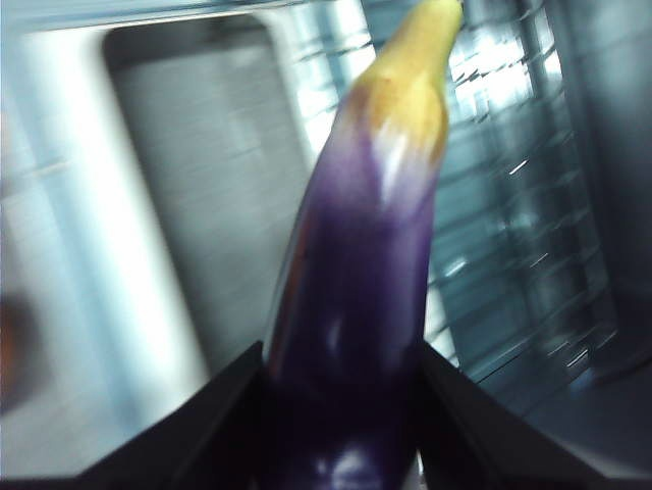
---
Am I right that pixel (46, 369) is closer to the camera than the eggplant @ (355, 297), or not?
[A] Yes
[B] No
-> [B]
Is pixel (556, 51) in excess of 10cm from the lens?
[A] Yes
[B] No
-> [A]
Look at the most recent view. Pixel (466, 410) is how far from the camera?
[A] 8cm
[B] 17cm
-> [A]
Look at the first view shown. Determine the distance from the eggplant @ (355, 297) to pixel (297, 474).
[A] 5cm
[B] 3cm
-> [B]
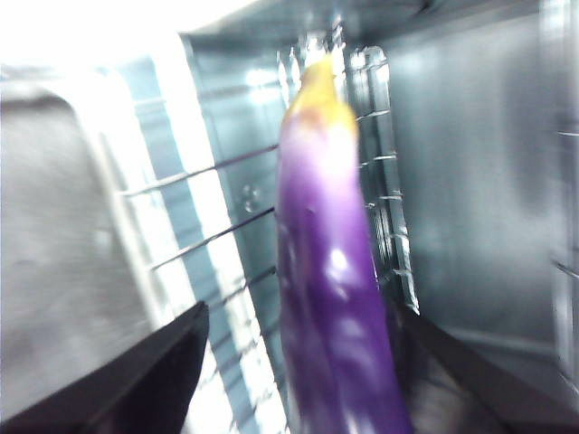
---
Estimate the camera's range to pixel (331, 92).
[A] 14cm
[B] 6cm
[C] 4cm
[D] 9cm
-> [A]
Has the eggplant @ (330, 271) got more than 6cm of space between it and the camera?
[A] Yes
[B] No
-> [A]
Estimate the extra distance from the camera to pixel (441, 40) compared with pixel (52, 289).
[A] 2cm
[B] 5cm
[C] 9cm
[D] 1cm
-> [C]
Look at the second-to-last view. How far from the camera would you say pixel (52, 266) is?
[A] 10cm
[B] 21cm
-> [B]
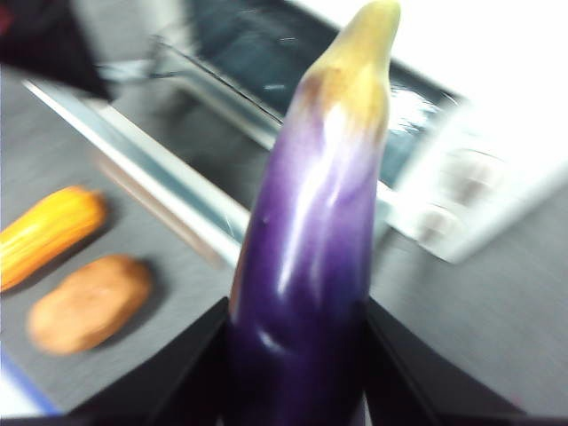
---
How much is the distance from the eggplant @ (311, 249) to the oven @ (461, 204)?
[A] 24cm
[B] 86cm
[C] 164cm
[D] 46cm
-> [A]
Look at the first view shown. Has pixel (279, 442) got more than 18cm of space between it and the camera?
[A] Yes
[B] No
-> [B]
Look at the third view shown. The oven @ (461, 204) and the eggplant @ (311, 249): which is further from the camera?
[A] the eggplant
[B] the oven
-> [B]
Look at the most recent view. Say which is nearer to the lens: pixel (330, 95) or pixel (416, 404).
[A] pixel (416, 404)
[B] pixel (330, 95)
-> [A]
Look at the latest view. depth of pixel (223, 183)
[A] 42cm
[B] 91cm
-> [A]
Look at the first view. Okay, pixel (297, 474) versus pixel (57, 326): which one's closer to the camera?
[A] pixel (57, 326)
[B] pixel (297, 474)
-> [B]
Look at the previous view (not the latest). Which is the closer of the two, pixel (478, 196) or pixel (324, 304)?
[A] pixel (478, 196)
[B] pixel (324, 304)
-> [B]
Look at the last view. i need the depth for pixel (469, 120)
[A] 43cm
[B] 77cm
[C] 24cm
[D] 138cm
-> [C]
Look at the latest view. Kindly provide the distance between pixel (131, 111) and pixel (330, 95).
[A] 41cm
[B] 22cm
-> [A]
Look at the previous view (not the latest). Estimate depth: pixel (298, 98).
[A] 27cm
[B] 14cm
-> [B]
